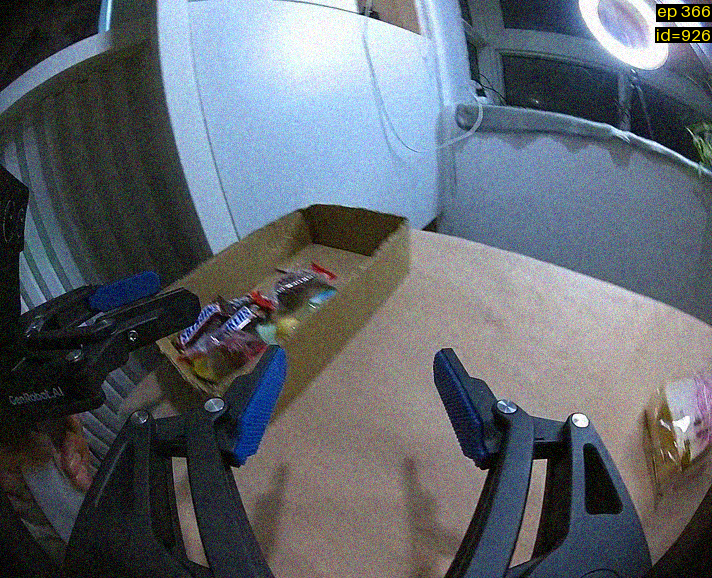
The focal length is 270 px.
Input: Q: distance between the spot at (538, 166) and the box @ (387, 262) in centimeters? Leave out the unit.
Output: 57.7
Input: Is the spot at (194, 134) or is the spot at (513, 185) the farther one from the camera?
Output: spot at (513, 185)
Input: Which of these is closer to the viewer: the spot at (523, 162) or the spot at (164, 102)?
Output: spot at (164, 102)
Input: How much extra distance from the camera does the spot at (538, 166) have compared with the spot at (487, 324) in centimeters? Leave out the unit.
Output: 30.1
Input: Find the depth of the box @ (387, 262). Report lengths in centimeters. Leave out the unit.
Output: 25.7
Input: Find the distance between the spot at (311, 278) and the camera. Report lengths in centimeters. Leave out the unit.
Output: 28.8
